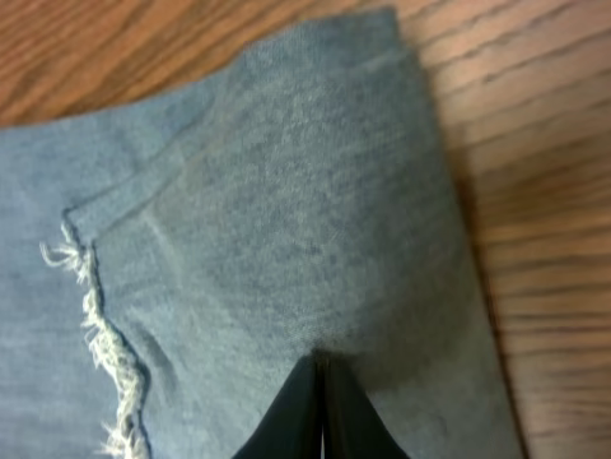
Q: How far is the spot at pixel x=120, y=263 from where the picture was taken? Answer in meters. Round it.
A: 0.19
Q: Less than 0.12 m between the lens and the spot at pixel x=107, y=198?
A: no
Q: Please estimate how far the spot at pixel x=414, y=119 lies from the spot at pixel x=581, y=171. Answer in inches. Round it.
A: 2
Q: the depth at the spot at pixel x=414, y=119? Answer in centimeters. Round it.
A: 12
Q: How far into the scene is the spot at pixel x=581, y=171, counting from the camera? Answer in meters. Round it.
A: 0.12
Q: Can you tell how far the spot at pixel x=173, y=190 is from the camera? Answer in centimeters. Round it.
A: 16
